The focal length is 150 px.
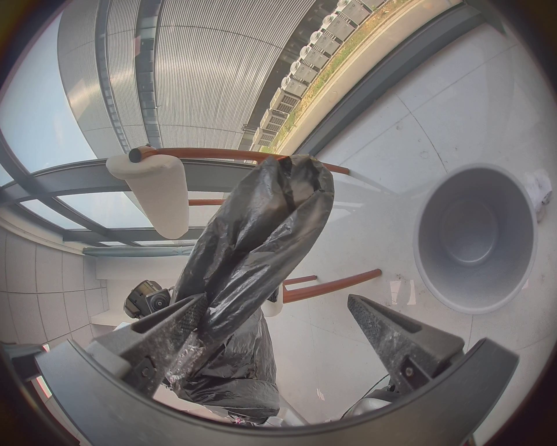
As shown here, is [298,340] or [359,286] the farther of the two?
[298,340]

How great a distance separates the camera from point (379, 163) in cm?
44.6

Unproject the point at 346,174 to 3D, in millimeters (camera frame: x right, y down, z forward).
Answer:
(274, -196, 553)

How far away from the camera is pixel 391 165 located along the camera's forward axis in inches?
16.09

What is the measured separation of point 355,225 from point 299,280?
39.3cm

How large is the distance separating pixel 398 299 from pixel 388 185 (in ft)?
1.216

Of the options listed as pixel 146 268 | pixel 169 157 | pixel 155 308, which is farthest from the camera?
pixel 146 268

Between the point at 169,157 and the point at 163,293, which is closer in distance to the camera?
the point at 163,293

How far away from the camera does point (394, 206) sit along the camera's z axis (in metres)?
0.402

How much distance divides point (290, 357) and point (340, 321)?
0.701m

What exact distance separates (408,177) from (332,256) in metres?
0.431

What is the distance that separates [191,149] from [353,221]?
1.883 feet

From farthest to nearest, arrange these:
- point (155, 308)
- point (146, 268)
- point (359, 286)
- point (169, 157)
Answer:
point (146, 268) > point (359, 286) > point (169, 157) > point (155, 308)

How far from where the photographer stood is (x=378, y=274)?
429 mm

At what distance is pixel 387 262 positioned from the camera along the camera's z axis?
417mm

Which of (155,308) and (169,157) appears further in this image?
(169,157)

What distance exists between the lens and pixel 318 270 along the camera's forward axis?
0.714 m

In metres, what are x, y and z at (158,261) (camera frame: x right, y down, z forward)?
(-2.179, 0.700, 2.263)

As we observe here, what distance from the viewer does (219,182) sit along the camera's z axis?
0.869 m

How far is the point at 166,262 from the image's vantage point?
232.6 centimetres

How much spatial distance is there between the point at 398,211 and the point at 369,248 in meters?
0.159

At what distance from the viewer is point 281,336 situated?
1.057 m

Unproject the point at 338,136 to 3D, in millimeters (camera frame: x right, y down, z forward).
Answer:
(276, -390, 596)
